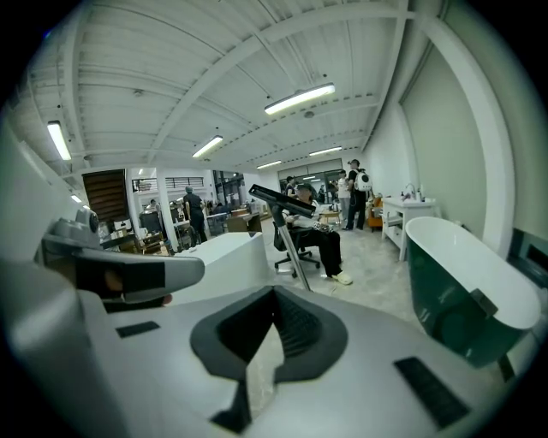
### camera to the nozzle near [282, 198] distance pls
0.48 m

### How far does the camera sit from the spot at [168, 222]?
3.19 m

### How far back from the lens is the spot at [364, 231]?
2.71 m

